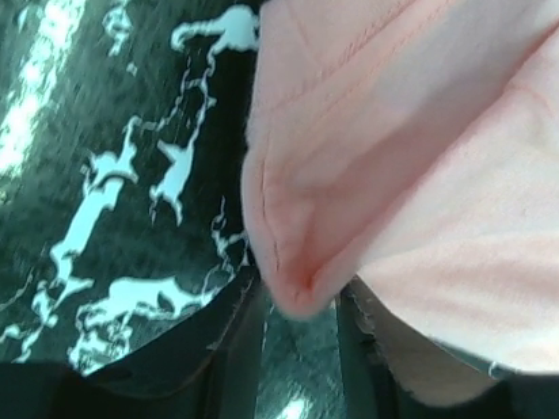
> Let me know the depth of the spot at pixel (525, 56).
13.0 centimetres
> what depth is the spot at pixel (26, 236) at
14.1 centimetres
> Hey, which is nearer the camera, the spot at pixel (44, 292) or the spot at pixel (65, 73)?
The spot at pixel (65, 73)
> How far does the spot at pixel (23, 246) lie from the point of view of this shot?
14.2 centimetres
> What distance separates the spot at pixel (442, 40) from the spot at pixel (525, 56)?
2.3 centimetres
